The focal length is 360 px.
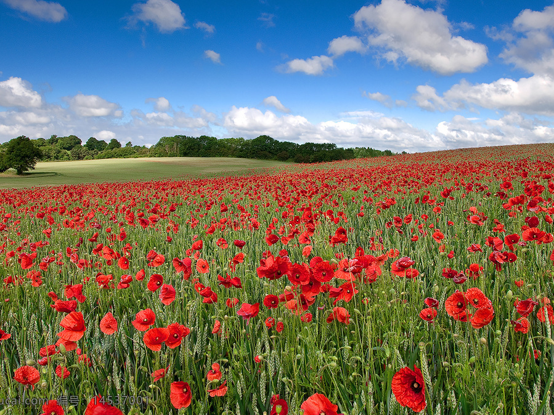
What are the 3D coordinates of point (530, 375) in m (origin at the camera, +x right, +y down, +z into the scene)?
(1.15, 0.76, 1.65)

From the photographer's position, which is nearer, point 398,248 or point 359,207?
point 398,248

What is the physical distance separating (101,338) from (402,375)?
1747mm

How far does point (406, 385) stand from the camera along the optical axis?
3.58ft

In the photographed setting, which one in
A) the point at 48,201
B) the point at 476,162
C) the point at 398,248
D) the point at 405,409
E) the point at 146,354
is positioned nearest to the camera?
the point at 405,409

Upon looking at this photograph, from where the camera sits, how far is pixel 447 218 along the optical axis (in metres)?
4.76

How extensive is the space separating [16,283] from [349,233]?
319 cm

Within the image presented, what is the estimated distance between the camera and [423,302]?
229 centimetres

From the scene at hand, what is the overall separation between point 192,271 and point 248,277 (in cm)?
55

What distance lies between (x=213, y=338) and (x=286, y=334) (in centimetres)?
46

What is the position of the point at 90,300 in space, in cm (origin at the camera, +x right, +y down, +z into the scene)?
(-138, 69, 269)

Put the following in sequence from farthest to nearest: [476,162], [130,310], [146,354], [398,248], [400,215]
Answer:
[476,162], [400,215], [398,248], [130,310], [146,354]

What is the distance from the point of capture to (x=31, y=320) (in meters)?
2.10

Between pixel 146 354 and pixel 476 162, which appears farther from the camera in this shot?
pixel 476 162

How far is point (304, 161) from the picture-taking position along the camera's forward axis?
7428 cm

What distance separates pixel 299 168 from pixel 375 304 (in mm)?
28752

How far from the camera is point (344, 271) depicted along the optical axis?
1.77 m

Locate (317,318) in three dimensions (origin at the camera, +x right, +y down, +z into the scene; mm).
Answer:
(224, 609, 2001)

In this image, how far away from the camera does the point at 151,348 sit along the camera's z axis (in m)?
1.28

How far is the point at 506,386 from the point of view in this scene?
153 cm

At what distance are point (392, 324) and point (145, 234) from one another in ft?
12.7

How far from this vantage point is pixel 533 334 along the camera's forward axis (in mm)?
1920

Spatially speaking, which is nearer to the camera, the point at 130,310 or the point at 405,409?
the point at 405,409
